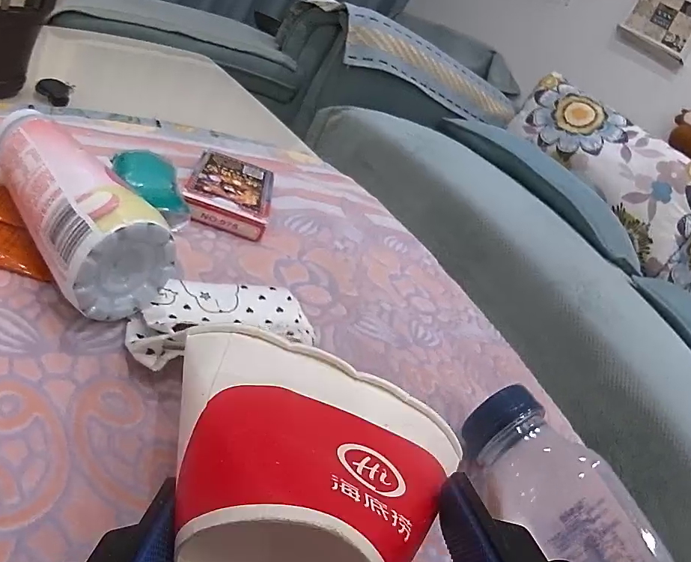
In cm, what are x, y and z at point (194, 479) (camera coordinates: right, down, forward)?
(-3.4, 4.4, 9.3)

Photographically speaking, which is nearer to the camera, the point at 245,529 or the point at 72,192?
the point at 245,529

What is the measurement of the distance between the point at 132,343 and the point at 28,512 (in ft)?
0.271

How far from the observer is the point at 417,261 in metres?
0.394

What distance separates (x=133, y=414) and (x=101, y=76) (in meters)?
0.540

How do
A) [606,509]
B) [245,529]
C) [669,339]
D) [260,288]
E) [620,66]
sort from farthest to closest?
[620,66]
[669,339]
[260,288]
[606,509]
[245,529]

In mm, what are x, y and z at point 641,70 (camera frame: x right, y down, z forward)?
(1070, -828, 1308)

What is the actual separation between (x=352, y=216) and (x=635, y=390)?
442 mm

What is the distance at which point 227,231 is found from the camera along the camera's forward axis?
28.5 cm

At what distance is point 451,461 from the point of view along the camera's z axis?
12.6cm

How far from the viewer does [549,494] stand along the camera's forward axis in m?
0.160

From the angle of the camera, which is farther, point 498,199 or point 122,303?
point 498,199

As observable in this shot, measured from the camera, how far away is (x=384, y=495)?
0.097 meters

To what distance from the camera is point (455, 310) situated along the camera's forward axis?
350 millimetres

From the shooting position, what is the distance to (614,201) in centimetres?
107.1

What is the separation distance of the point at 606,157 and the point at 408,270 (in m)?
1.058

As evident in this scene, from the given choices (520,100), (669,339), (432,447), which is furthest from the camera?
(520,100)

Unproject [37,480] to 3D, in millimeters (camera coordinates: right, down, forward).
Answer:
(-94, 57, 108)

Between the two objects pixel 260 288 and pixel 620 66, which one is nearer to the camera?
pixel 260 288

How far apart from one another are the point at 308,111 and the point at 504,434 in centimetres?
114.1

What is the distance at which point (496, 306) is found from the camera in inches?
27.68

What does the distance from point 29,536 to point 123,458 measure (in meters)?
0.043

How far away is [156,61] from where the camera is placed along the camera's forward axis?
70.4 cm
